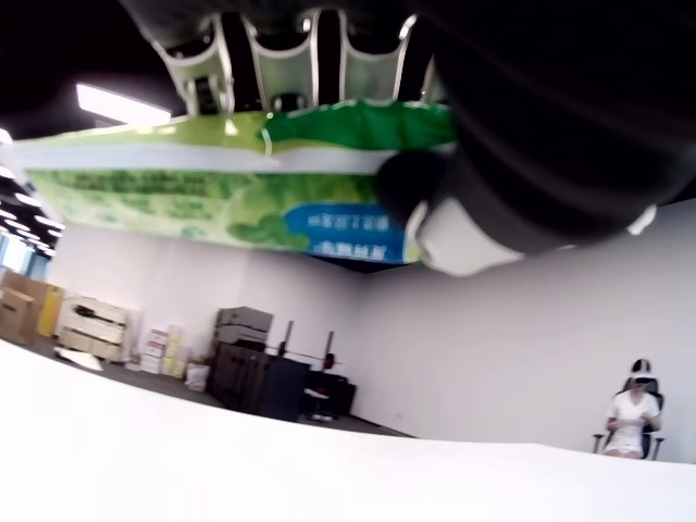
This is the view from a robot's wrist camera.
Input: depth from camera for the surface at [611, 442]
I need it in meters. Tell me briefly.
Output: 2.25 m or so.
Input: Give the 3D distance separating the surface at [281, 412] and the surface at [277, 381]. I need it in meters. Tell me briefly.
Output: The distance is about 0.28 m.
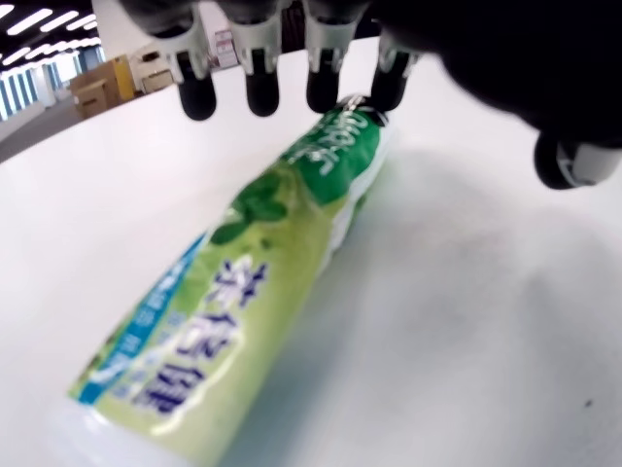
Input: depth from camera for the surface at [444, 411]
I need it in meters. Tell me briefly.
Output: 0.09 m or so.
Input: Give the 3D distance separating the surface at [226, 81] and the surface at [582, 451]. I need it in meters. Tell me briefly.
Output: The distance is about 0.42 m.
